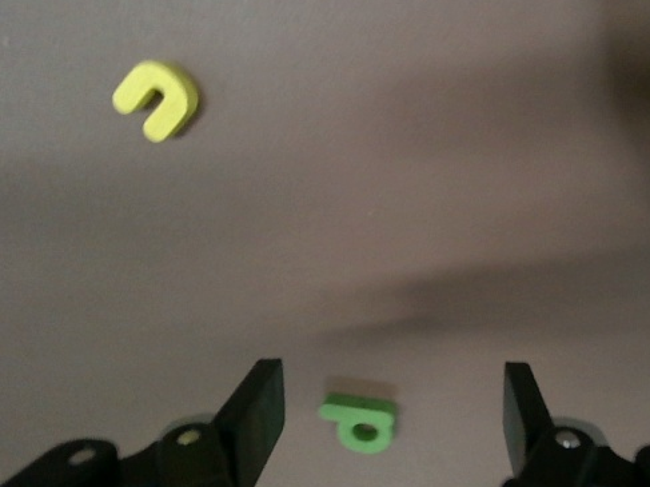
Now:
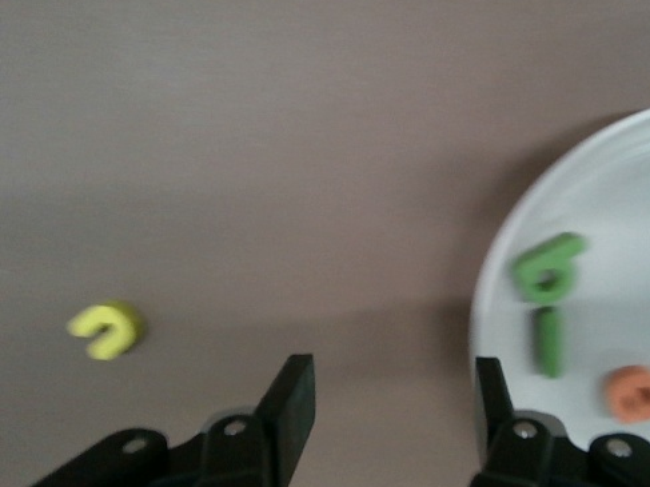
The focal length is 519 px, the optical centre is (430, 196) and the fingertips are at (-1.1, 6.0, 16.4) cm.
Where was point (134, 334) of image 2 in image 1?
[192, 103]
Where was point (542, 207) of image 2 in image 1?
out of view
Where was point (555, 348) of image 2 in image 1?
out of view
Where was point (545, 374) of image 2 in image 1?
out of view
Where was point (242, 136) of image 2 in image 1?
out of view
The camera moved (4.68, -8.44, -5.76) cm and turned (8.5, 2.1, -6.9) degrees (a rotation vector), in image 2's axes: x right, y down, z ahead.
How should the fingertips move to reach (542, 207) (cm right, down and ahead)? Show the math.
In image 1: out of view, so can't triangulate
Estimated depth ≈ 21.1 cm
Right of the camera = (x − centre x) × depth / focal length = (542 − 430) × 21.1 / 519 = 4.6 cm
Down from the camera = (y − centre y) × depth / focal length = (207 − 196) × 21.1 / 519 = 0.4 cm
From the fingertips = (right, down, depth) − fingertips = (4.6, 0.4, 21.1) − (-1.1, 6.0, 16.4) = (5.7, -5.6, 4.7) cm
Is that point where the fingertips would close? no
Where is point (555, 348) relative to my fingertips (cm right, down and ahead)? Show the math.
In image 1: out of view, so can't triangulate
Estimated depth ≈ 22.8 cm
Right of the camera = (x − centre x) × depth / focal length = (555 − 430) × 22.8 / 519 = 5.5 cm
Down from the camera = (y − centre y) × depth / focal length = (348 − 196) × 22.8 / 519 = 6.7 cm
From the fingertips = (right, down, depth) − fingertips = (5.5, 6.7, 22.8) − (-1.1, 6.0, 16.4) = (6.6, 0.7, 6.4) cm
Is that point where the fingertips would close? no
